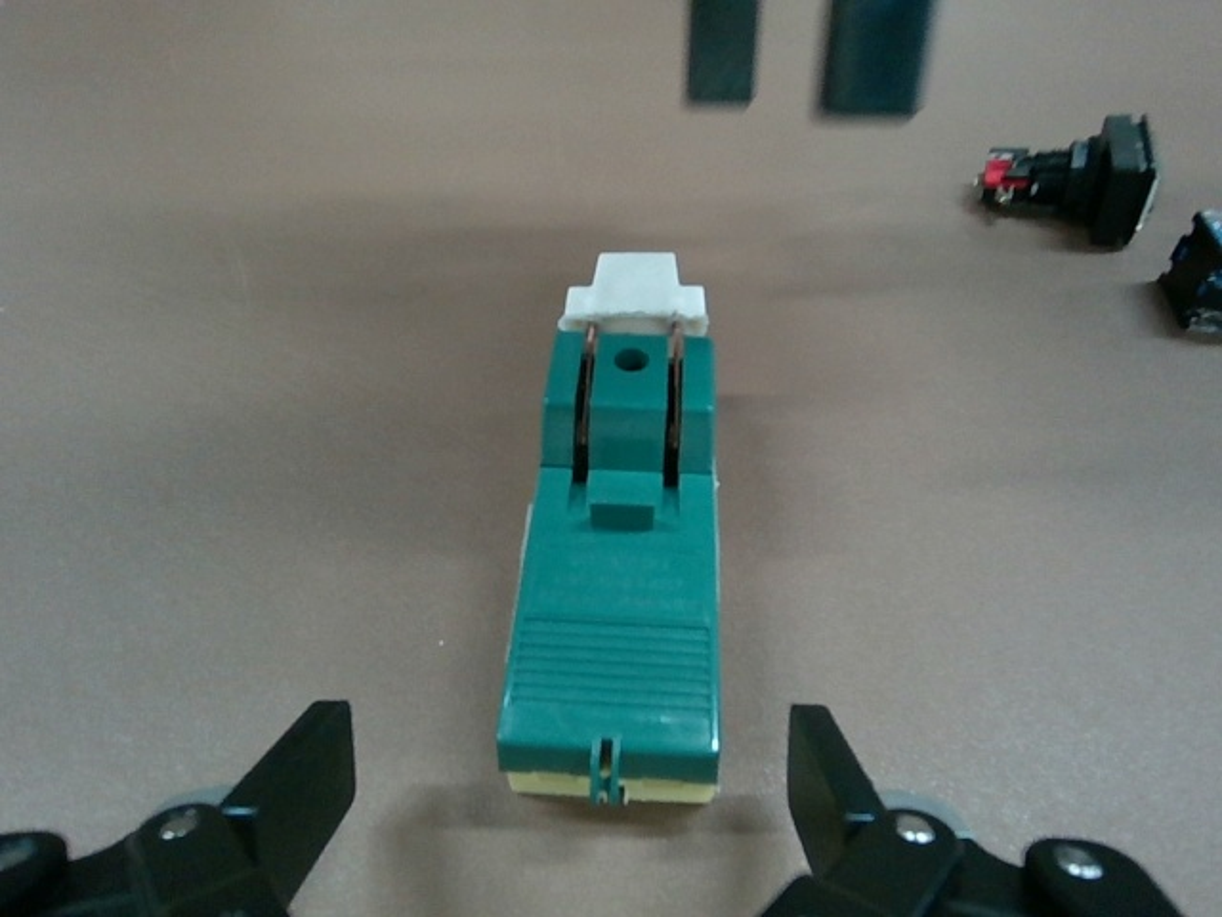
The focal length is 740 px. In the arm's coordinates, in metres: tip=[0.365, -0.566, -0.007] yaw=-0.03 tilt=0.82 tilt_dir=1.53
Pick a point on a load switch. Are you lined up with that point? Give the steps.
Load switch: pixel (615, 574)
Going straight down, the gripper lands at: (570, 746)
Gap right in the picture ≈ 0.011 m
Gap up in the picture ≈ 0.025 m
Picture right, in the arm's axes = (cos(yaw), sin(yaw)) = (cos(-0.03), sin(-0.03)) = (1.000, -0.030)
Picture up, in the arm's axes = (-sin(yaw), cos(yaw)) = (0.030, 1.000)
Move = gap right × picture right + gap up × picture up = 0.011 × (1.000, -0.030) + 0.025 × (0.030, 1.000) = (0.012, 0.025) m
Goal = tip + move = (0.365, -0.566) + (0.012, 0.025) = (0.377, -0.541) m
Distance to move = √(0.012² + 0.025²) = 0.028 m
Lined up (within 0.02 m)? 0.028 ≥ 0.02, so no
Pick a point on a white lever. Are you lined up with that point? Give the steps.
White lever: pixel (638, 295)
Going straight down, the gripper lands at: (570, 746)
Gap right in the picture ≈ 0.018 m
Gap up in the picture ≈ 0.101 m
Picture right, in the arm's axes = (cos(yaw), sin(yaw)) = (cos(-0.03), sin(-0.03)) = (1.000, -0.030)
Picture up, in the arm's axes = (-sin(yaw), cos(yaw)) = (0.030, 1.000)
Move = gap right × picture right + gap up × picture up = 0.018 × (1.000, -0.030) + 0.101 × (0.030, 1.000) = (0.021, 0.100) m
Goal = tip + move = (0.365, -0.566) + (0.021, 0.100) = (0.386, -0.466) m
Distance to move = √(0.021² + 0.100²) = 0.102 m
Lined up (within 0.02 m)? 0.102 ≥ 0.02, so no
